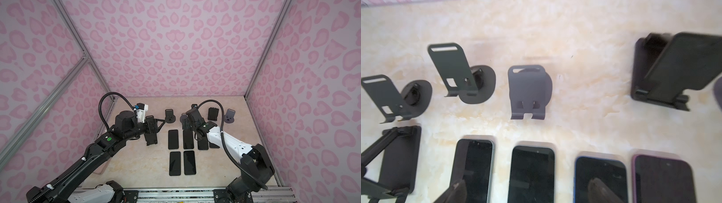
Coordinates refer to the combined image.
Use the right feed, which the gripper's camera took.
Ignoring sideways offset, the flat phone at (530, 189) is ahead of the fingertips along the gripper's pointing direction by 0.09 m.
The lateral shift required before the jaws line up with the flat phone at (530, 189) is 0.01 m to the right.
